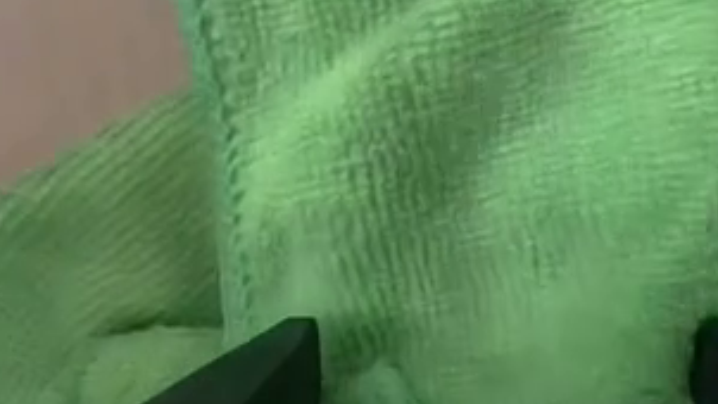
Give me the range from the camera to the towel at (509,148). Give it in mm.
In this image, the depth of the towel at (509,148) is roughly 117 millimetres.
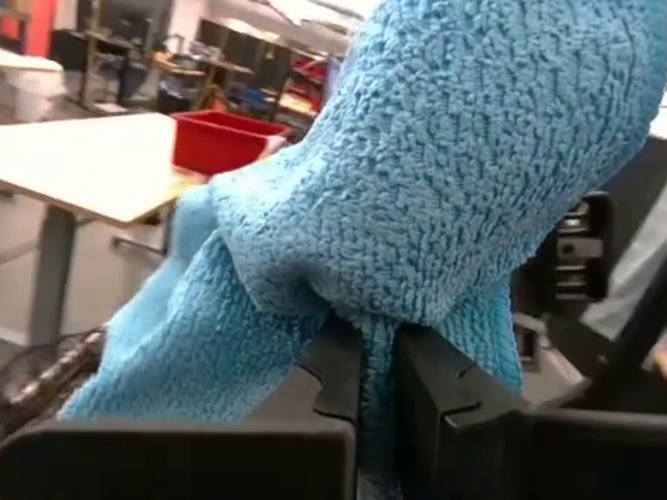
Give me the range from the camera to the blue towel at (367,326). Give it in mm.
In this image, the depth of the blue towel at (367,326) is roughly 91 millimetres.
